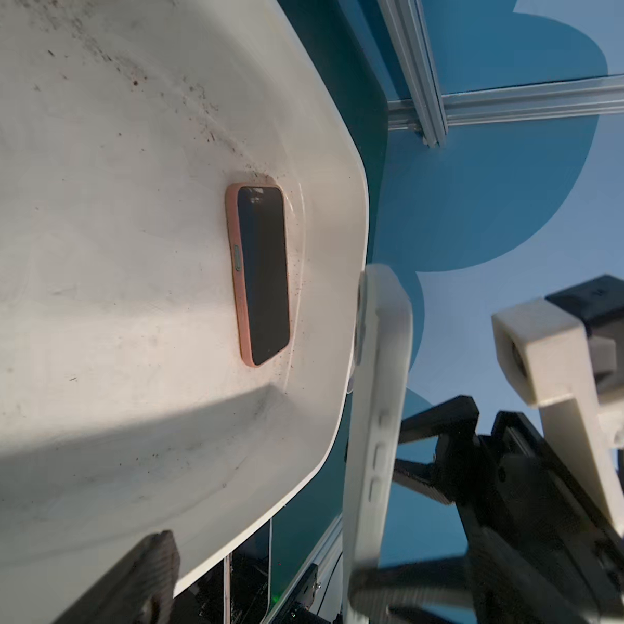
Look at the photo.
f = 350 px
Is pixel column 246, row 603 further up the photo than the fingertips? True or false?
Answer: False.
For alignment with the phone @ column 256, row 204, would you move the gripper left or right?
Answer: Left.
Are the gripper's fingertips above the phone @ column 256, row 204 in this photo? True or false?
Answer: False.
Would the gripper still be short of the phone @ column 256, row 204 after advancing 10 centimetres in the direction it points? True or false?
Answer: True.
